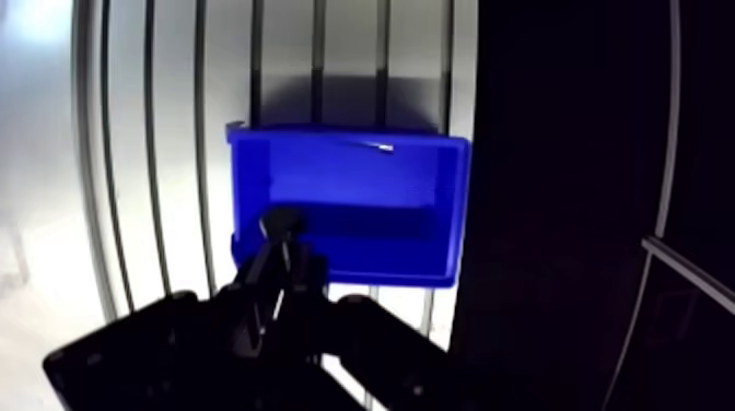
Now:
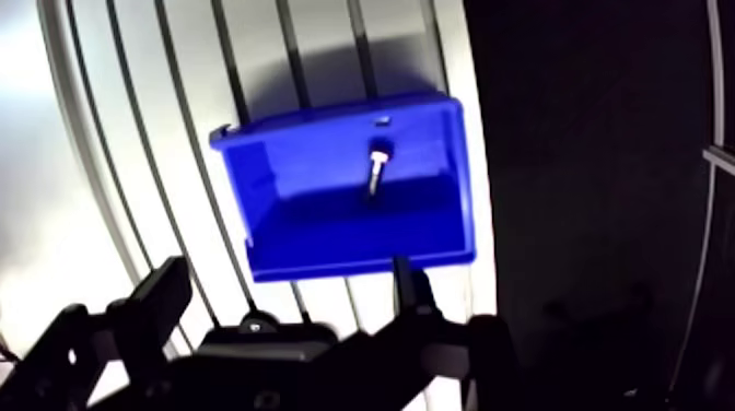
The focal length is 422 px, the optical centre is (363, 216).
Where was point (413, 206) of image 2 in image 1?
[395, 232]
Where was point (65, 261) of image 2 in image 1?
[28, 221]
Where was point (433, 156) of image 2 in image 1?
[427, 189]
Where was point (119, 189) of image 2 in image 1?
[108, 160]
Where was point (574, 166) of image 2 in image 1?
[516, 237]
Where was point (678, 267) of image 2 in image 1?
[601, 346]
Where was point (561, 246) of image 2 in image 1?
[491, 311]
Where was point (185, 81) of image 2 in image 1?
[207, 69]
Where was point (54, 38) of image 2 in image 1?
out of view
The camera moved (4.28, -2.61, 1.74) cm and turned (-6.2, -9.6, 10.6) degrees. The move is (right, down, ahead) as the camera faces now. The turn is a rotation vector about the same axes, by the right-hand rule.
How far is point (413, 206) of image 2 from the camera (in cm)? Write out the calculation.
In image 1: (395, 232)
Lens distortion: small
Corrected for the turn = (395, 232) rotated by (6.2, 9.6, -10.6) degrees = (466, 173)
Parallax in x = 466 - 413 = 53 px
Pixels from centre = 466 - 363 = 103 px
Depth = (focal length * move right - pixels from centre * move ahead) / parallax = (422 * 4.28 - 103 * 1.74) / 53 = (1806.16 - 179.22) / 53 = 1626.94 / 53 = 30.7 cm
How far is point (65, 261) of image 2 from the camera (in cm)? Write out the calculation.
In image 1: (28, 221)
Lens distortion: too large to triangulate
Depth ~ 38.8 cm
